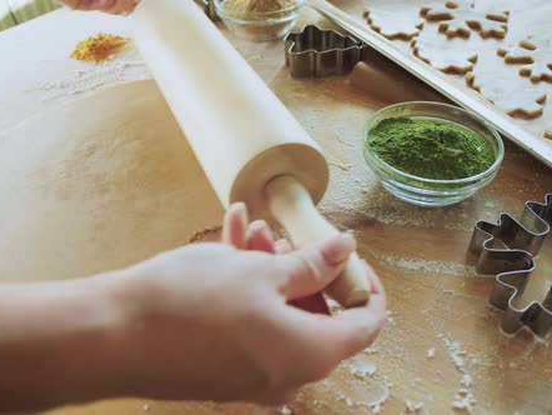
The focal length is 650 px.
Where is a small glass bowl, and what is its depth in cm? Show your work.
Location: (430, 185)
Edge pixels: (365, 151), (501, 161)
Apparent size = sqrt((501 - 365)**2 + (161 - 151)**2) = 136 px
Real size ~ 8.3 cm
Depth = focal length * real size / apparent size = 650 * 8.3 / 136 = 39.7 cm
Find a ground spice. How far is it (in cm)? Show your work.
Location: (431, 148)
Edge pixels: (367, 138), (495, 159)
Apparent size = sqrt((495 - 367)**2 + (159 - 138)**2) = 130 px
Real size ~ 8.1 cm
Depth = focal length * real size / apparent size = 650 * 8.1 / 130 = 40.5 cm
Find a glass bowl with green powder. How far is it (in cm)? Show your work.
Location: (431, 153)
Edge pixels: (365, 141), (500, 163)
Apparent size = sqrt((500 - 365)**2 + (163 - 141)**2) = 137 px
Real size ~ 8.5 cm
Depth = focal length * real size / apparent size = 650 * 8.5 / 137 = 40.3 cm
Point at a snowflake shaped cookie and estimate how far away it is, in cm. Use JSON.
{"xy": [547, 60], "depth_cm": 52.9}
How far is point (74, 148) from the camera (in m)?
0.442
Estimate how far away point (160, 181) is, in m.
0.423
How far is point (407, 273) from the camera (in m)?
0.377
